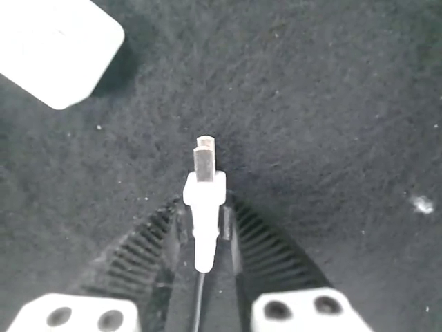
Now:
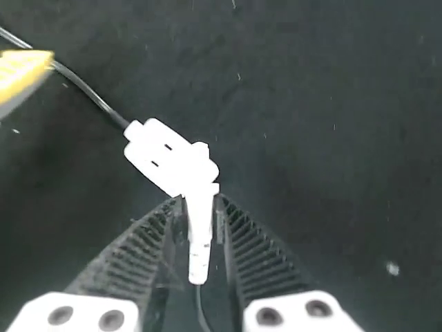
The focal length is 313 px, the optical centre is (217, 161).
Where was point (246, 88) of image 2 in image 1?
out of view
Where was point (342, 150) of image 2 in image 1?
[379, 12]
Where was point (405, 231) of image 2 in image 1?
out of view
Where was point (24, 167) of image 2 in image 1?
out of view
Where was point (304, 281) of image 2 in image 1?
on the gripper
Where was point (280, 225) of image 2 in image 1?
[249, 147]
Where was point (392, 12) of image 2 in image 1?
out of view
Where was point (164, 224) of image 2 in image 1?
on the gripper
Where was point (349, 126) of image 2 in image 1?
out of view
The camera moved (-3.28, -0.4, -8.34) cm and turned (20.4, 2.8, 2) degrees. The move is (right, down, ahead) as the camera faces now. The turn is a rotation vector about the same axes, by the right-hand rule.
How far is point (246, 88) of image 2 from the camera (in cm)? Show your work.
In image 1: out of view, so can't triangulate
Depth ~ 19.2 cm
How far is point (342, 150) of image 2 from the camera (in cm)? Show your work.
In image 1: (379, 12)
Lens distortion: small
Corrected for the turn = (379, 12) rotated by (-20.4, -2.8, -2) degrees = (343, 131)
Shift in y = 131 - 150 = -19 px
Pixels from centre = 131 - 161 = -30 px
Depth = (focal length * move down - pixels from centre * move ahead) / shift = (313 * (-0.4) - (-30) * (-8.34)) / (-19) = (-125.2 - 250.2) / (-19) = -375.4 / (-19) = 19.8 cm
